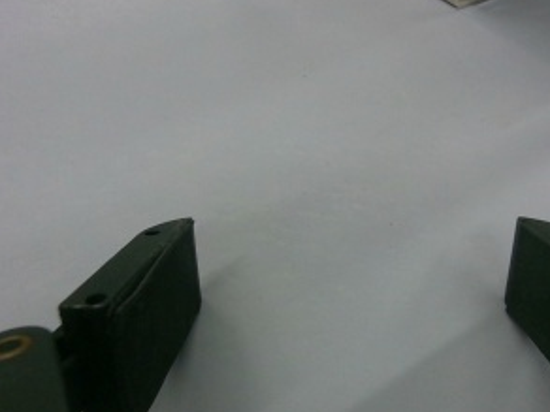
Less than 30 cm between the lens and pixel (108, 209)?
yes
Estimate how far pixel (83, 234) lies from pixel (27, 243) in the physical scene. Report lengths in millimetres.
Close to 15 mm.
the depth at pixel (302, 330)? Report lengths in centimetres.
That's 10.0 cm.
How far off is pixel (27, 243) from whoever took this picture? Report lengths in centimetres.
It's 12.1 cm away.
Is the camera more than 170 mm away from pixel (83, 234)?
no
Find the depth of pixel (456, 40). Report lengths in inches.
Close to 6.6 in.
